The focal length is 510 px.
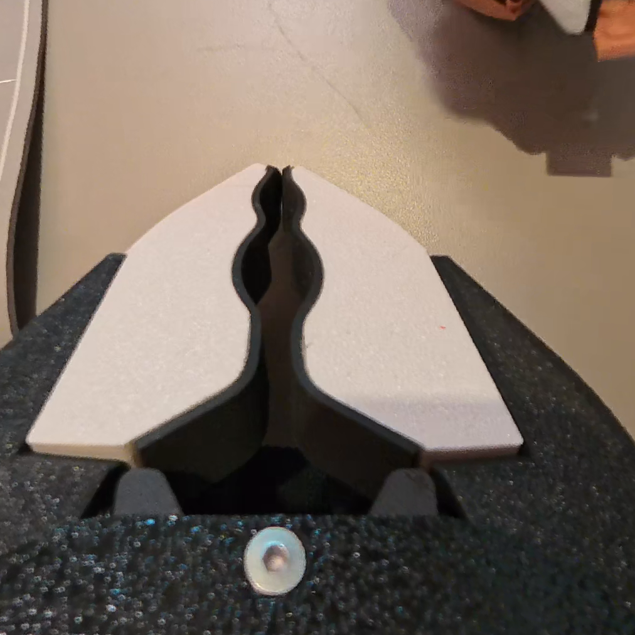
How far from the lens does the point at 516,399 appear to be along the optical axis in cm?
7.5

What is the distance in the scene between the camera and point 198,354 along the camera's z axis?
76mm

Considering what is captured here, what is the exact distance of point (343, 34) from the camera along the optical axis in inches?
5.77

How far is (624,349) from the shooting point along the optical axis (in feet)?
0.450

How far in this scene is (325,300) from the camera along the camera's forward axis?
0.085 metres

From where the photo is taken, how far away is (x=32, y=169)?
155 millimetres

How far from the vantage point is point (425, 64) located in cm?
14.4
